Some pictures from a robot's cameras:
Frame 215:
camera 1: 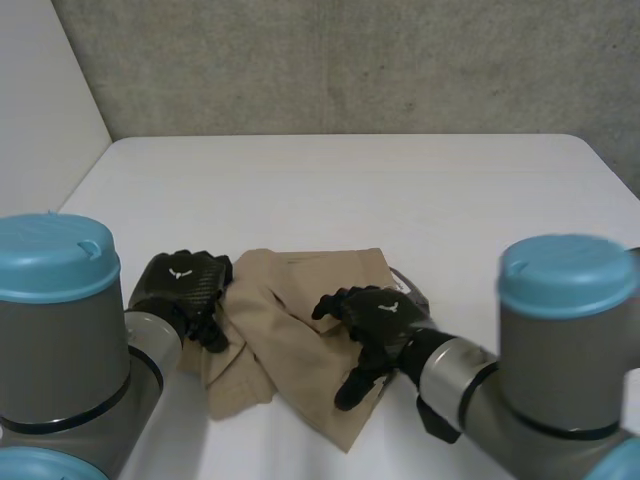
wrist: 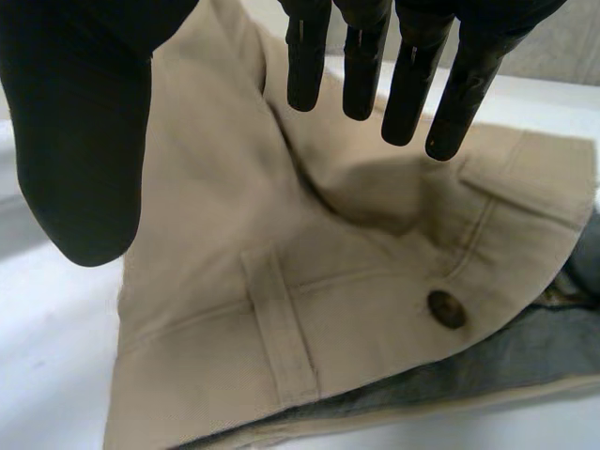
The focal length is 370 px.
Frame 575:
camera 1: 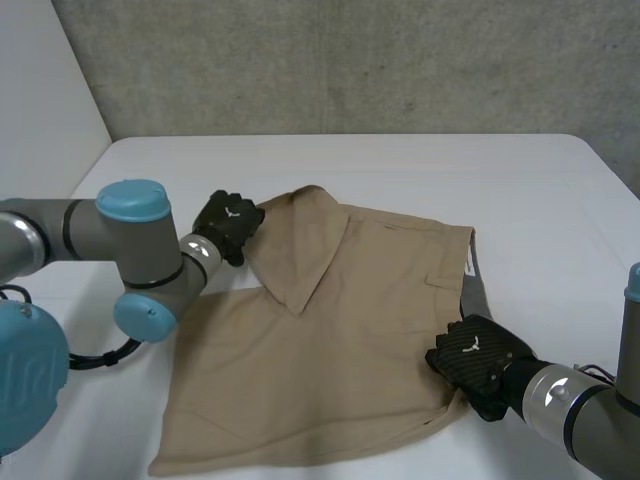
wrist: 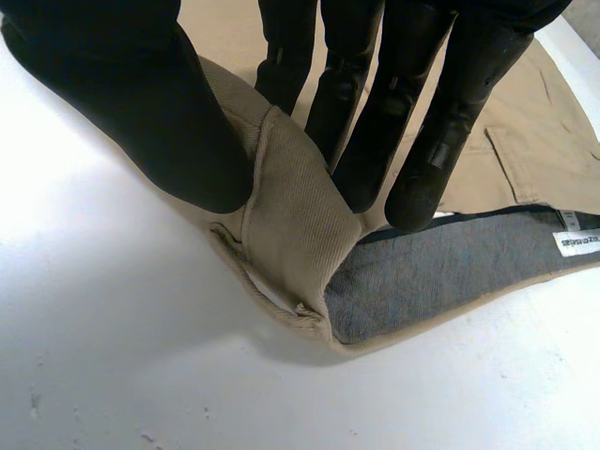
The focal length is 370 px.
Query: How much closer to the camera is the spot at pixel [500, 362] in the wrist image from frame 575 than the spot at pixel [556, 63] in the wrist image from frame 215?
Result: 43.8 centimeters
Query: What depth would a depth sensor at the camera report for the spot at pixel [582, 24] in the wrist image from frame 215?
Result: 57.2 centimeters
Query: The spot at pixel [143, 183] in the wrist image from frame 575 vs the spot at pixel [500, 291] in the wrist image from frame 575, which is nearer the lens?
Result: the spot at pixel [143, 183] in the wrist image from frame 575
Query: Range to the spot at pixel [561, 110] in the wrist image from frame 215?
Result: 52.5 centimeters
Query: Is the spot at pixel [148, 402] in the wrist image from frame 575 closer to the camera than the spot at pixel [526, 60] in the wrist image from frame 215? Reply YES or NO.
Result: YES
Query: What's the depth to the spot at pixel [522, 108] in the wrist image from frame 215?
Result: 54.6 centimeters
